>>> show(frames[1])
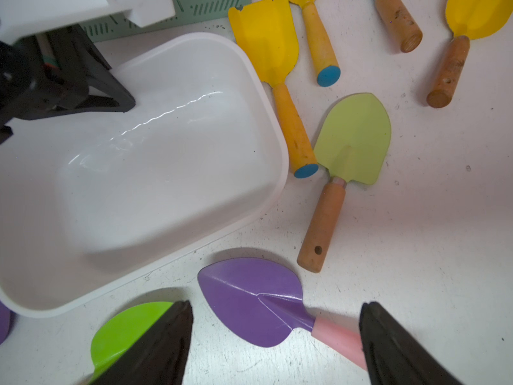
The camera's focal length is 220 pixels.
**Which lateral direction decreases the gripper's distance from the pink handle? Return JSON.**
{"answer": "right"}

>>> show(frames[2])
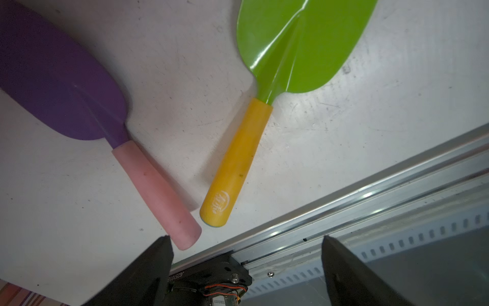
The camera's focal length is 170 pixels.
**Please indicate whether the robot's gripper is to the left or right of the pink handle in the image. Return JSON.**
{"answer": "right"}

